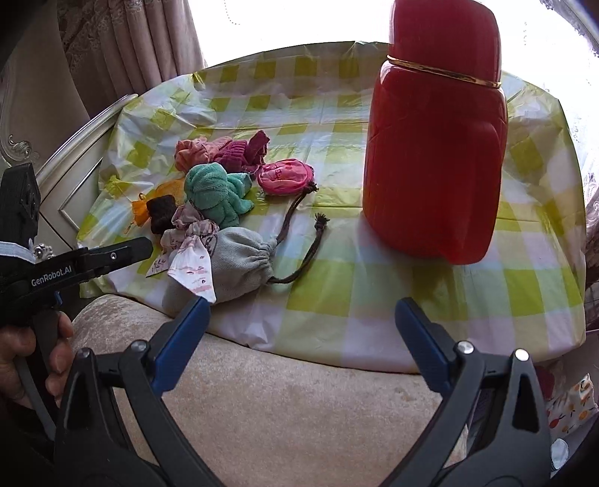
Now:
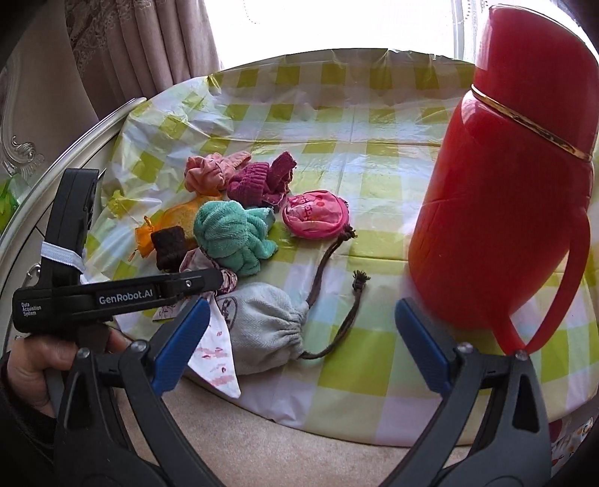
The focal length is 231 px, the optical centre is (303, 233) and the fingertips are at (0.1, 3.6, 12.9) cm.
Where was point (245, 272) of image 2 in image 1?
[226, 224]
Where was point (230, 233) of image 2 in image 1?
[213, 185]
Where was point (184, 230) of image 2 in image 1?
[175, 198]
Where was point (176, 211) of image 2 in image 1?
[168, 186]
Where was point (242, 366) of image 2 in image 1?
[220, 292]
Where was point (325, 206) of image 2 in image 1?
[293, 170]
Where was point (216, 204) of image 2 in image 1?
[202, 165]
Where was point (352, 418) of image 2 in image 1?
[318, 337]
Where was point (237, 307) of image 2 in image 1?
[217, 239]
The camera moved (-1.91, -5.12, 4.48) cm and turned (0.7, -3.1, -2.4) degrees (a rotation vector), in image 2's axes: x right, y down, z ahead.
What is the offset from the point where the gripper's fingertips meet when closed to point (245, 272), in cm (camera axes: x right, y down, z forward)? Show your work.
In image 1: (226, 224)
Lens distortion: small
Without the rotation = (226, 224) rotated by (-0.7, 3.1, 2.4) degrees = (240, 224)
Parallax in y = 224 - 272 = -48 px
Pixels from centre = 224 - 233 = -9 px
Depth = (focal length * move down - pixels from centre * move ahead) / parallax = (231 * (-5.12) - (-9) * 4.48) / (-48) = (-1182.72 - (-40.32)) / (-48) = -1142.4 / (-48) = 23.8 cm
Right of the camera ≈ -6.1 cm
Down from the camera ≈ 4.2 cm
From the fingertips = (right, down, depth) - fingertips = (-6.1, 4.2, 23.8) - (0.1, 3.6, 12.9) = (-6.2, 0.6, 10.9) cm
Would the fingertips close on that exact spot? no
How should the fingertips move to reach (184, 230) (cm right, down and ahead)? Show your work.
In image 1: (175, 198)
Lens distortion: too large to triangulate
Depth ≈ 28.0 cm
Right of the camera ≈ -15.9 cm
Down from the camera ≈ -0.3 cm
From the fingertips = (right, down, depth) - fingertips = (-15.9, -0.3, 28.0) - (0.1, 3.6, 12.9) = (-16.0, -3.9, 15.1) cm
Would the fingertips close on that exact spot? no
